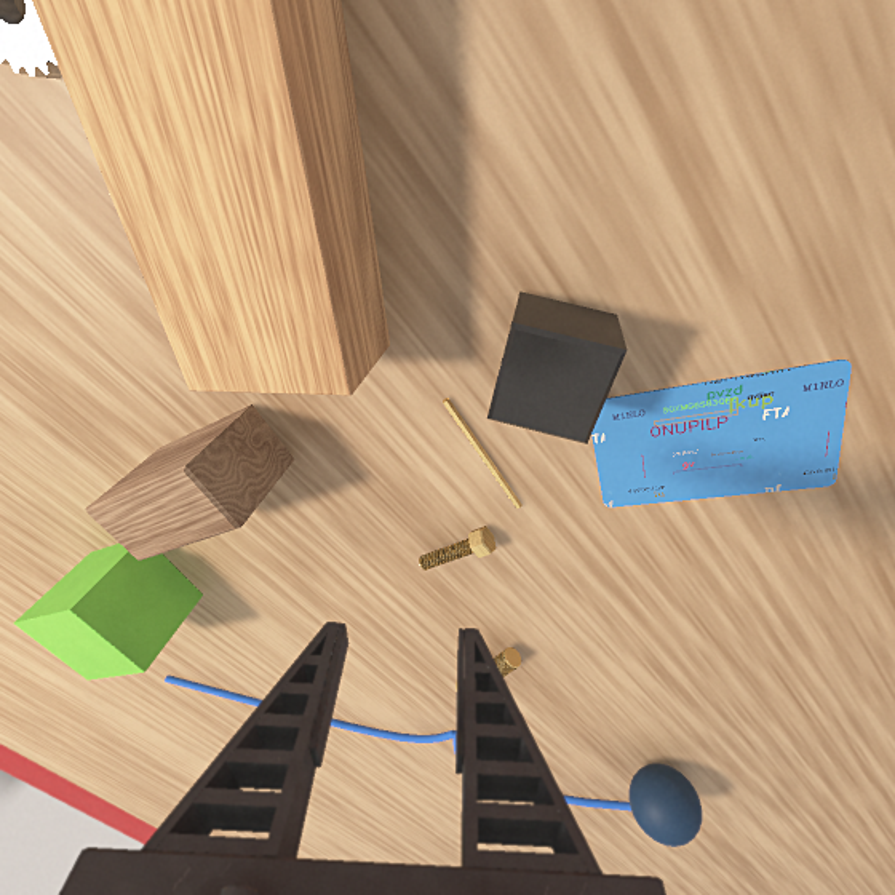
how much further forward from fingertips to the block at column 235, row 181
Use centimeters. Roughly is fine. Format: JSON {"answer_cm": 7}
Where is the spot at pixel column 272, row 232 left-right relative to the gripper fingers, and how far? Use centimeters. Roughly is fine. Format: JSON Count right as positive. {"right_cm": -4}
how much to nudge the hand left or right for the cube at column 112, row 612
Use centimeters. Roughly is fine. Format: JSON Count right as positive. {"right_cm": -18}
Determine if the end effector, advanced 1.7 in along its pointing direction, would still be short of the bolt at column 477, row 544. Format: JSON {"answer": true}
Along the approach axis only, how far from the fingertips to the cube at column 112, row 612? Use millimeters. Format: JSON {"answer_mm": 94}
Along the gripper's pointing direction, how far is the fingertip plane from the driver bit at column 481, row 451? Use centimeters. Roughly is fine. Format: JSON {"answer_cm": 10}
